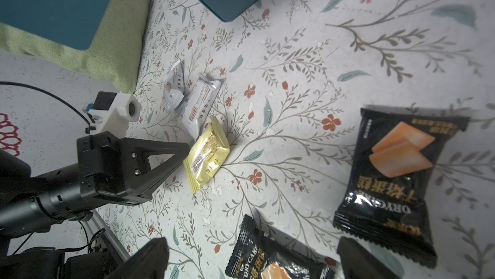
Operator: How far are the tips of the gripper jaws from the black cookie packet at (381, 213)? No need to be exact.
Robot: 8cm
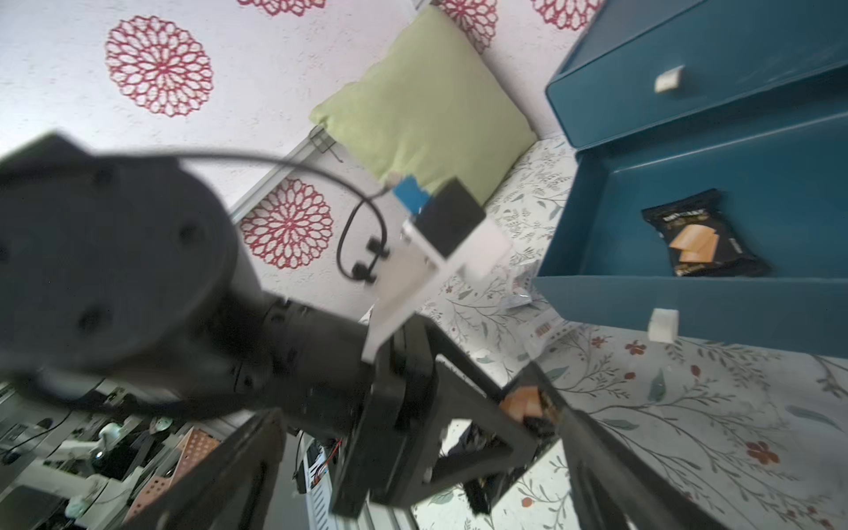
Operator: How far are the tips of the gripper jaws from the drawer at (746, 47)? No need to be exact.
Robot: 31cm
